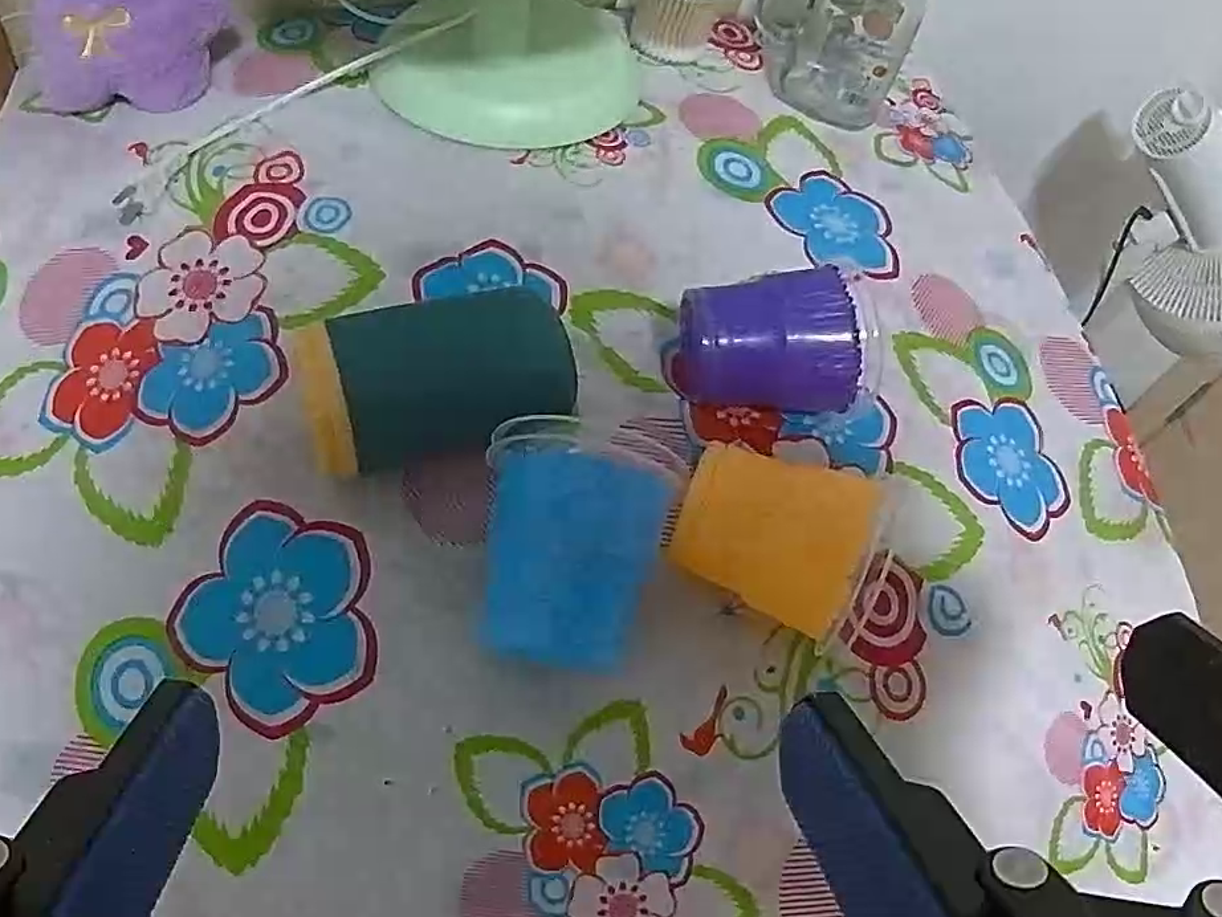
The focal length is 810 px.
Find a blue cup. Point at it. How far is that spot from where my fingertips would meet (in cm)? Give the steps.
Where the fingertips would meet: at (490, 680), depth ≈ 13.1 cm
Blue cup: at (577, 517), depth ≈ 28.2 cm
Forward = object depth - fingertip depth = 28.2 - 13.1 = 15.1 cm
Right of the fingertips ≈ 3.0 cm
Down from the fingertips ≈ -1.8 cm
Straight-line distance = √(forward² + right² + down²) = √(15.1² + 3.0² + (-1.8)²) = 15.5 cm
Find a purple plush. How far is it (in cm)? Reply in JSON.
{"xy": [127, 15], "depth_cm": 39.7}
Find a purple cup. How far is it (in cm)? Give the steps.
Location: (783, 343)
Edge pixels: (772, 274), (772, 407)
Apparent size = 407 - 274 = 133 px
True size ≈ 6.0 cm
Distance from the camera = focal length × true size / apparent size = 810 × 6.0 / 133 = 36.5 cm
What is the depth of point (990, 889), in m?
0.07
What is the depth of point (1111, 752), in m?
0.30
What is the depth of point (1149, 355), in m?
1.06
